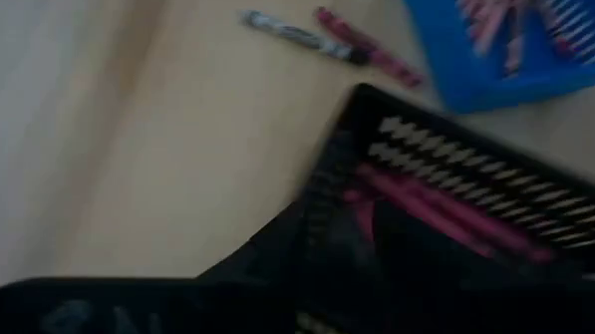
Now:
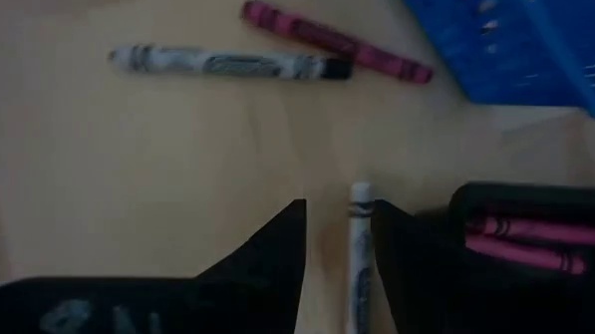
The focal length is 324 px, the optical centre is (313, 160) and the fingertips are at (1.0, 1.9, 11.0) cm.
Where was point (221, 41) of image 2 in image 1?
[298, 24]
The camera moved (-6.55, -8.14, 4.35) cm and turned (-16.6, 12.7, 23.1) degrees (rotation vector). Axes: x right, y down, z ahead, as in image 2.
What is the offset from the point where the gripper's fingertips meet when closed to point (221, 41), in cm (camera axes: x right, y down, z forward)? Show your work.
In image 1: (298, 24)
Lens distortion: small
With the camera's turn undone = (298, 24) rotated by (16.6, -12.7, -23.1) degrees = (126, -78)
Parallax in y = -78 - 41 = -119 px
Pixels from centre = -78 - 160 = -238 px
Depth = (focal length * move down - pixels from centre * move ahead) / parallax = (324 * (-8.14) - (-238) * 4.35) / (-119) = (-2637.36 - (-1035.3)) / (-119) = -1602.06 / (-119) = 13.5 cm
Right of the camera = (x - centre x) * depth / focal length = (221 - 313) * 13.5 / 324 = -3.8 cm
Down from the camera = (y - centre y) * depth / focal length = (41 - 160) * 13.5 / 324 = -5.0 cm
Offset = (right, down, depth) - fingertips = (-3.8, -5.0, 13.5) - (1.0, 1.9, 11.0) = (-4.8, -6.9, 2.5) cm
Between the fingers? no
